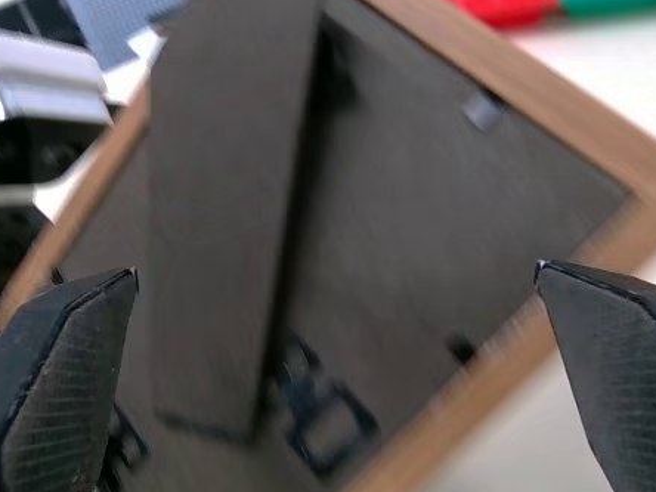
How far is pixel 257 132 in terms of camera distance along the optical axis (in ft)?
0.434

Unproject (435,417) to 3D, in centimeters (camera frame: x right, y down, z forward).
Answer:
(2.2, 3.6, 12.5)

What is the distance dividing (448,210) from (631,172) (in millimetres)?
37

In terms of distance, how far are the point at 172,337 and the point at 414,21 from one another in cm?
9.6

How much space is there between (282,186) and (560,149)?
0.061 metres

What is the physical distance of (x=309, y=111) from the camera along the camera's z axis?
13.3 centimetres

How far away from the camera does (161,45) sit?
14.0 centimetres

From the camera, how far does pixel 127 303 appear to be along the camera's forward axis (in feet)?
0.315

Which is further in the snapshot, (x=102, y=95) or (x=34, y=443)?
(x=102, y=95)

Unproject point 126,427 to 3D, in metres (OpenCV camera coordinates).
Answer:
(-0.056, 0.050, 0.158)

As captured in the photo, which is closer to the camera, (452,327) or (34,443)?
(34,443)

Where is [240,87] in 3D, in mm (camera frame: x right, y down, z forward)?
(-20, -37, 133)

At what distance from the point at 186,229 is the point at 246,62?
4.3 centimetres

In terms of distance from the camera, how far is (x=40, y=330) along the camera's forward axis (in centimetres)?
7.0

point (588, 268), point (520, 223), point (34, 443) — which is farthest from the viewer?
point (520, 223)

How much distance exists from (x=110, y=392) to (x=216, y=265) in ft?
0.192

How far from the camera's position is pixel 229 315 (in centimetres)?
14.2

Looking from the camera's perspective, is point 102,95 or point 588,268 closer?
point 588,268

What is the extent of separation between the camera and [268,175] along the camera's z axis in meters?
0.133

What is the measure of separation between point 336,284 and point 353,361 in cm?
1.8

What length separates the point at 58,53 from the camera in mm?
162

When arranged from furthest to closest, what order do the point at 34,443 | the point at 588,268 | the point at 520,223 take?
the point at 520,223 > the point at 588,268 > the point at 34,443

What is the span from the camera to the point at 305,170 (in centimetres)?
13.6
